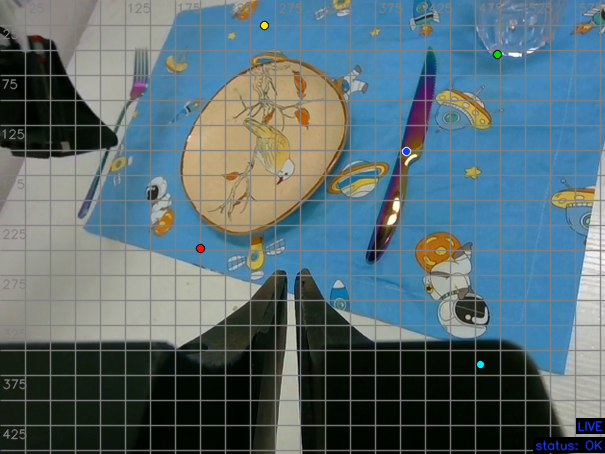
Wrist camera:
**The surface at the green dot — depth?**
32.7 cm

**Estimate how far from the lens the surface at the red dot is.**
41.0 cm

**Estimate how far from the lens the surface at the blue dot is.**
33.6 cm

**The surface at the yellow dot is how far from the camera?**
47.4 cm

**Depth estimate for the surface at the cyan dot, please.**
3.2 cm

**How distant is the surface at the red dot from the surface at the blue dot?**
23.7 cm

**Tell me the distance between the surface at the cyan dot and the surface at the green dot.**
37.2 cm

